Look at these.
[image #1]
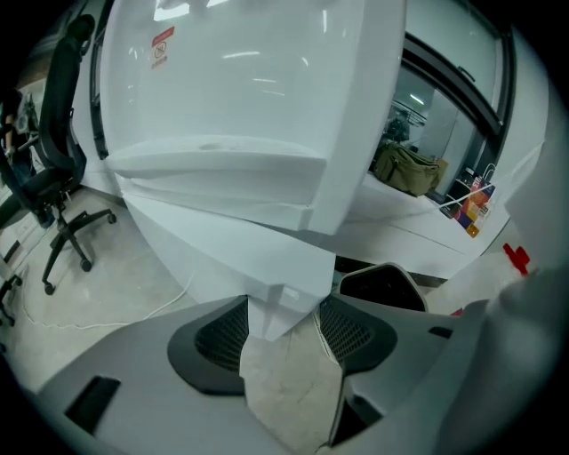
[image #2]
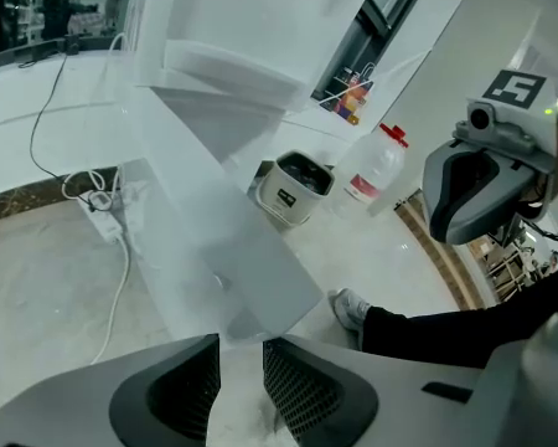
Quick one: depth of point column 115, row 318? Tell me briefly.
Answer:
About 0.279m.
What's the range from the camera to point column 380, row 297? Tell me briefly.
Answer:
0.797m from the camera.
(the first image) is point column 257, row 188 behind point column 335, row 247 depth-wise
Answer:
nope
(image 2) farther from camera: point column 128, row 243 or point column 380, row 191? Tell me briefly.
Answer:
point column 380, row 191
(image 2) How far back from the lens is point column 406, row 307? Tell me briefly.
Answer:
I'd say 0.874m.
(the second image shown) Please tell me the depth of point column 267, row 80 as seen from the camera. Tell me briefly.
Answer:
Point column 267, row 80 sits about 0.238m away.
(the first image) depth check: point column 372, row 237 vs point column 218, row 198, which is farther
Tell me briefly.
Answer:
Point column 372, row 237 is the more distant one.
